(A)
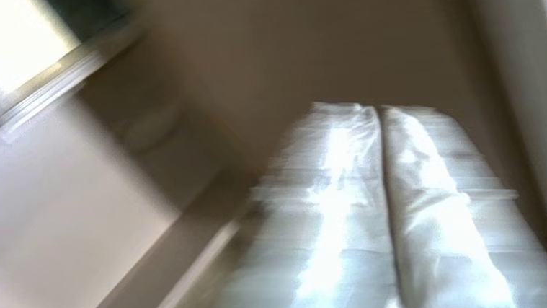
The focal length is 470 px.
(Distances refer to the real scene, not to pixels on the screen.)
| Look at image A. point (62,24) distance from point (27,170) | 18.7 centimeters |
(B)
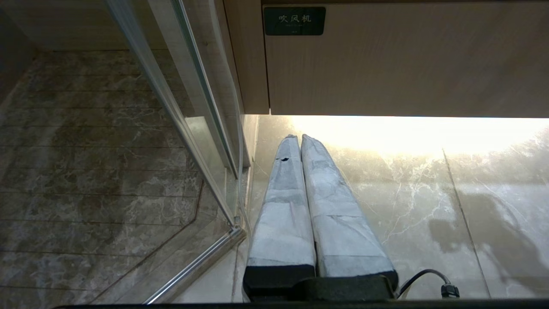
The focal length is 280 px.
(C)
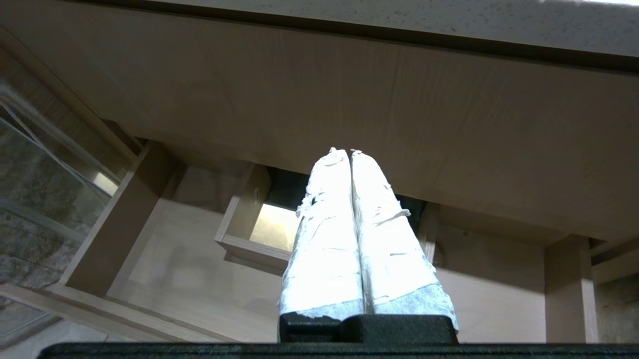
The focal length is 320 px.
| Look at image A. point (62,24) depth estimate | 61.9 centimeters |
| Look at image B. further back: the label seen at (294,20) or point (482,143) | Point (482,143) |
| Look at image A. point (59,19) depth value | 61.7 centimeters |
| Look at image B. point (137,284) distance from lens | 59.5 centimeters |
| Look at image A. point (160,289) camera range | 59.6 centimeters |
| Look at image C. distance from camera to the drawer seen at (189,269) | 69.8 centimeters |
